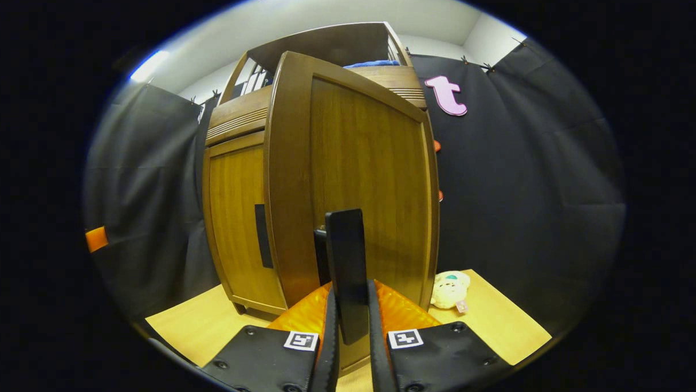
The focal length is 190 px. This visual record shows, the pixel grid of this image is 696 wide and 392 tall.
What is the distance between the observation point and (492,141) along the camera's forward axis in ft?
2.31

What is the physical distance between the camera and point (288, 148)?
134 mm

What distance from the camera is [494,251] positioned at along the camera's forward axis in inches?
27.70

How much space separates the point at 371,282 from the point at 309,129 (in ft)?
0.50

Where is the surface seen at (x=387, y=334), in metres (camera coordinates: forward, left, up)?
(0.061, -0.018, -0.073)

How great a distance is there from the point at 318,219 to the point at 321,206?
0.50 inches

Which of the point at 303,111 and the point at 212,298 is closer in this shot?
the point at 303,111

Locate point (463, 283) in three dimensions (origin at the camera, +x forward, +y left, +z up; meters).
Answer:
(0.528, -0.444, -0.376)

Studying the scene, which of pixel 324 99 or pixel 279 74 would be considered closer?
pixel 279 74

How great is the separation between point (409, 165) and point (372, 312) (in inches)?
9.47

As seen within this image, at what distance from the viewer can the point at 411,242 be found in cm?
26.9

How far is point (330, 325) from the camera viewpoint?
0.236 feet

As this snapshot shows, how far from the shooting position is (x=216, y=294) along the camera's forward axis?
562mm

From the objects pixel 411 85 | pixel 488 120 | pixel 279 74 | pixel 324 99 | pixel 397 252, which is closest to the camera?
pixel 279 74

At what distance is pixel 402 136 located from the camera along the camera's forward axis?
26.2 cm

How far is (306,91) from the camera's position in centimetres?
14.3

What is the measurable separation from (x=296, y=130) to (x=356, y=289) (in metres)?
0.14

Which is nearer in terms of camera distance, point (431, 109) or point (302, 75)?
point (302, 75)

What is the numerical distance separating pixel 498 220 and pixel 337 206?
0.96m

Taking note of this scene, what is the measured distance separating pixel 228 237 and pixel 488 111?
1.32m

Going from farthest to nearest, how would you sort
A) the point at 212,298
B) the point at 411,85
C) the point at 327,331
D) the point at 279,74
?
1. the point at 212,298
2. the point at 411,85
3. the point at 279,74
4. the point at 327,331

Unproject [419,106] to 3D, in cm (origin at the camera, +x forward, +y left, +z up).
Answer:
(30.7, -14.1, 20.4)

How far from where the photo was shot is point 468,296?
1.672 ft
